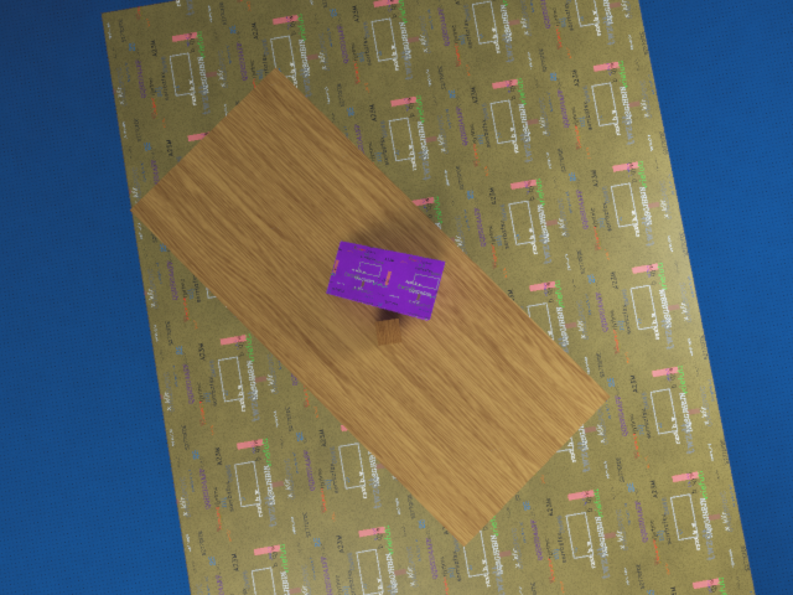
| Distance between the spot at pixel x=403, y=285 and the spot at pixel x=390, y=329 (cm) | 6.9 |
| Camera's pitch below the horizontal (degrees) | 87 |
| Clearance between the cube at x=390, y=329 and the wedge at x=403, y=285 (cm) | 0.8 |
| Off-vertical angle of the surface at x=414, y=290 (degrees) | 59 |
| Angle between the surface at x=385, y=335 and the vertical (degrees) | 90 |
